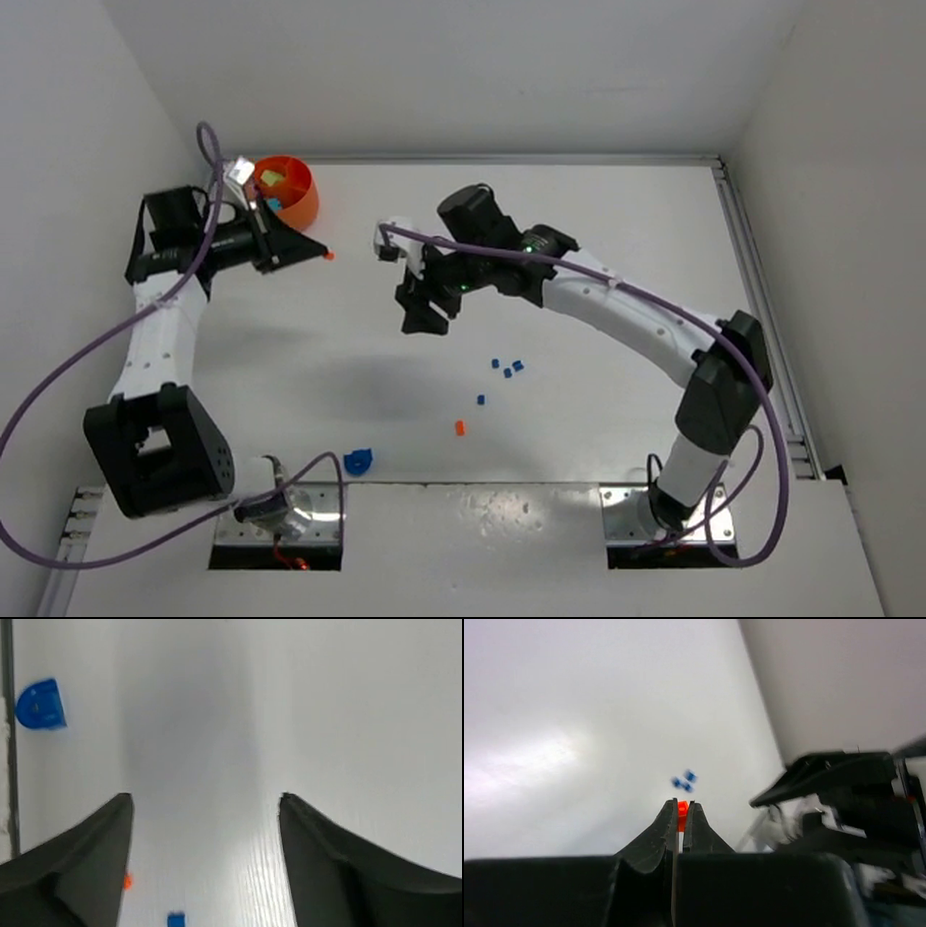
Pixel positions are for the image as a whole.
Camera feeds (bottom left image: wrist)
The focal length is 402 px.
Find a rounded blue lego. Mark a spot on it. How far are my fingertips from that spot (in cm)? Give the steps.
Where the fingertips would meet: at (205, 801), depth ≈ 14.9 cm
Rounded blue lego: at (41, 705), depth ≈ 36.5 cm
Ahead = object depth - fingertip depth = 36.5 - 14.9 = 21.6 cm
Right of the fingertips ≈ -15.5 cm
Down from the fingertips ≈ -5.6 cm
Straight-line distance = √(ahead² + right² + down²) = √(21.6² + (-15.5)² + (-5.6)²) = 27.2 cm
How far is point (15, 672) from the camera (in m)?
0.384
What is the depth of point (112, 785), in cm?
37.0
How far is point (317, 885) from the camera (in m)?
0.096
